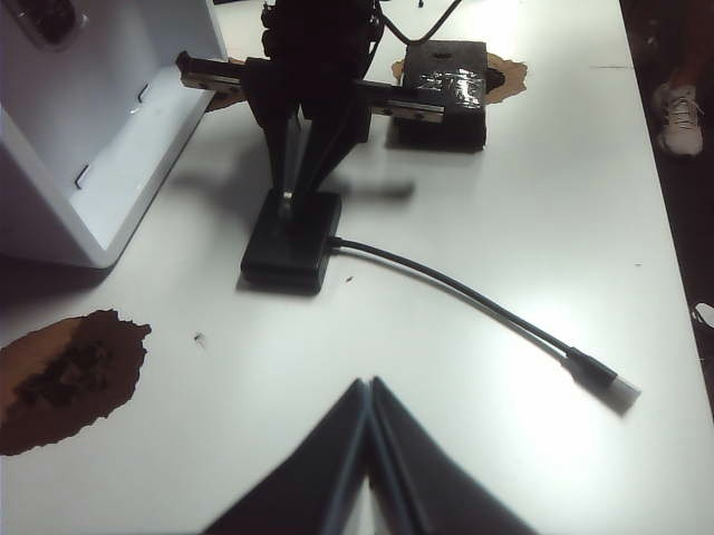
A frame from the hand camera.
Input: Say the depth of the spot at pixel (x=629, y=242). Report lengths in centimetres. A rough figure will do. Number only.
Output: 32
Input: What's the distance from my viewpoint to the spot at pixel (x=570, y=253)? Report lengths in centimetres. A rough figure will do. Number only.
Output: 32
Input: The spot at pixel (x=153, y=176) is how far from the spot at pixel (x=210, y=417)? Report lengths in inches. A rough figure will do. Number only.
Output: 7
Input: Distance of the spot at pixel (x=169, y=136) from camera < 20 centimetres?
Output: No.
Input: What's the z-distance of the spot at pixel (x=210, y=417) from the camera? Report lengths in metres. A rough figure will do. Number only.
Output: 0.29
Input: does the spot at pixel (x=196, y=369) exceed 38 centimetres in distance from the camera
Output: No.
